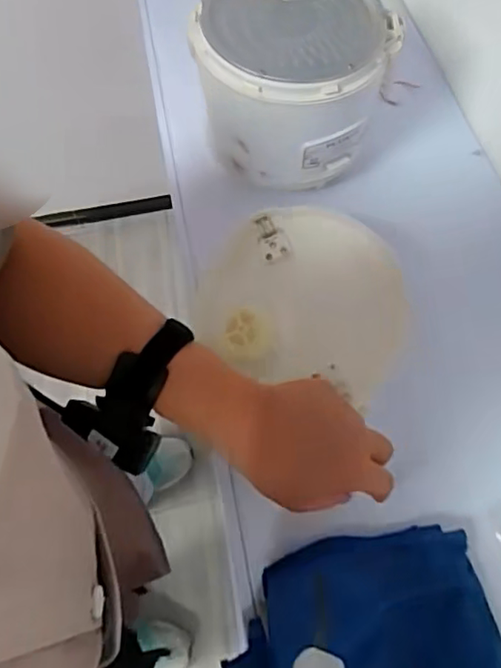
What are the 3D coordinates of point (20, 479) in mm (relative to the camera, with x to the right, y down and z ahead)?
(-112, 64, 321)

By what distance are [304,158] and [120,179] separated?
3.801 ft

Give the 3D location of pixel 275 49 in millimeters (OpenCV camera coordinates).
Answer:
(24, -275, 504)

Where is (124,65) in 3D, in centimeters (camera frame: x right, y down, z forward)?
(-31.1, -66.7, 132.5)

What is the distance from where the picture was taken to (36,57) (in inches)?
51.97

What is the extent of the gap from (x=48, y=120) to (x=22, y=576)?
142.0 cm

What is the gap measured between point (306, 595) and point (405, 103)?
57.2 centimetres

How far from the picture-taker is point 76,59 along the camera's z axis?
4.357ft

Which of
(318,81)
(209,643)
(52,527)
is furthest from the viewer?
(209,643)

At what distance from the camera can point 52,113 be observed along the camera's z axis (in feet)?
4.82

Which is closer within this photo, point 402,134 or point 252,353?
point 252,353

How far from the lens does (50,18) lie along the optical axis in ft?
4.00

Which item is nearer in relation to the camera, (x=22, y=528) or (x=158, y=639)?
(x=22, y=528)

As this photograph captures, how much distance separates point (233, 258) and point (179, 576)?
1.00 metres

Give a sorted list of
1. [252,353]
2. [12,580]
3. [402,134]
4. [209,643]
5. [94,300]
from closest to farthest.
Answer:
1. [12,580]
2. [94,300]
3. [252,353]
4. [402,134]
5. [209,643]

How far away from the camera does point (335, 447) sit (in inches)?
17.92

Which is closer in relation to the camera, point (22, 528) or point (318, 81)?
point (22, 528)

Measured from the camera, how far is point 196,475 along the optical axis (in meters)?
1.49

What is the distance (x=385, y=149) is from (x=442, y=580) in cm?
46.6

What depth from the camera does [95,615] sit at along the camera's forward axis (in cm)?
38.0

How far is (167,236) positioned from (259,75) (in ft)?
4.47

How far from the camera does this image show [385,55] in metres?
0.51

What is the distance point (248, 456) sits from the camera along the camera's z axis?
45.4cm
